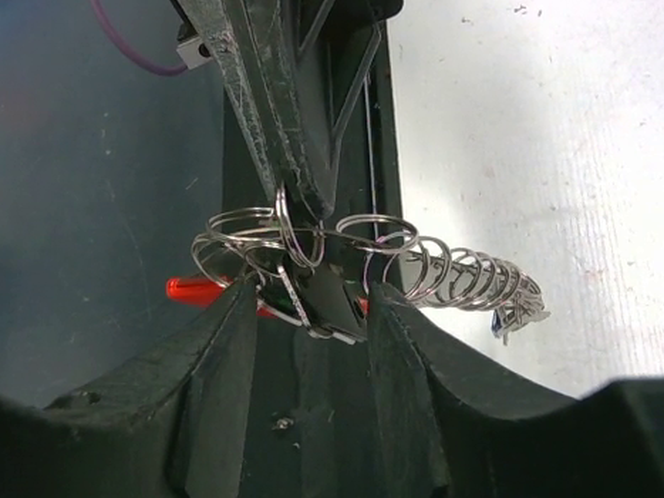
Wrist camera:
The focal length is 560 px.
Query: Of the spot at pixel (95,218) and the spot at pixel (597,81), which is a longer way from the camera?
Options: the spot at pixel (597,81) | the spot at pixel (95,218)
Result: the spot at pixel (95,218)
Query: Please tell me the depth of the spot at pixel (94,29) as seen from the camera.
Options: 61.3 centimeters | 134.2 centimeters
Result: 61.3 centimeters
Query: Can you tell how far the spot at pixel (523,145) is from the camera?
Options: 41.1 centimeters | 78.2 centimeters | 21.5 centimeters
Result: 41.1 centimeters
